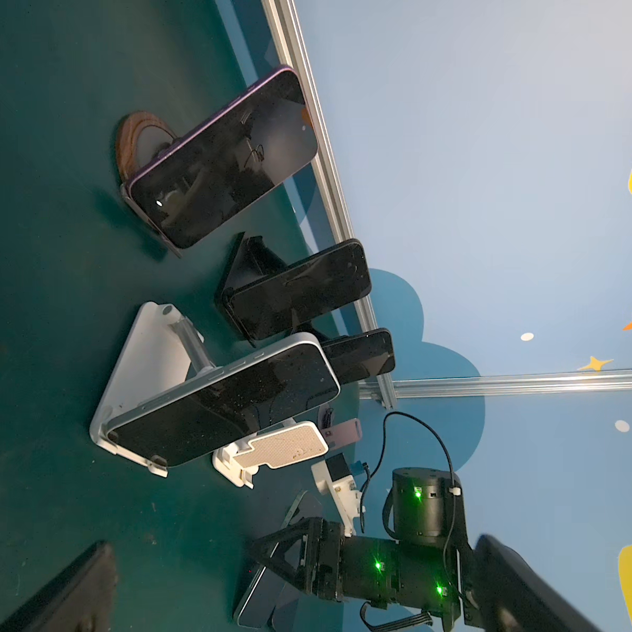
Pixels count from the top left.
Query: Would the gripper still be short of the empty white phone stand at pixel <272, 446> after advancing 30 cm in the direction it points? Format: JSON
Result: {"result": false}
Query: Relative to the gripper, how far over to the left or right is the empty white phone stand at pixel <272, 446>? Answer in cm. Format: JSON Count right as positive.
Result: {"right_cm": -2.3}
